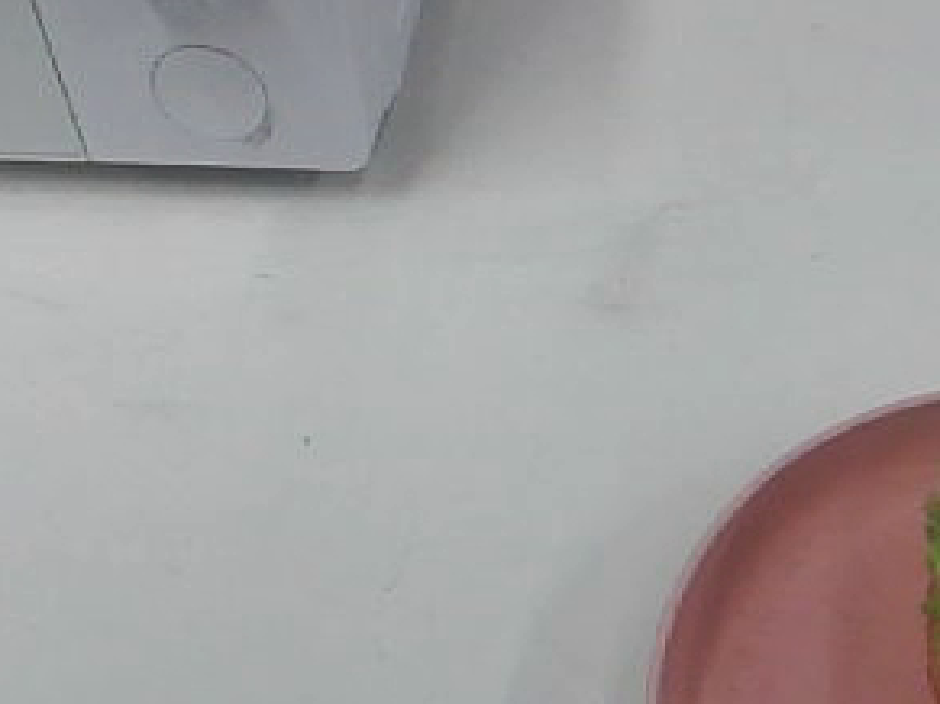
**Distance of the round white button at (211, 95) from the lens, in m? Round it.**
0.50 metres

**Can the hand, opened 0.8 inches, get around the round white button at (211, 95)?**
Nope

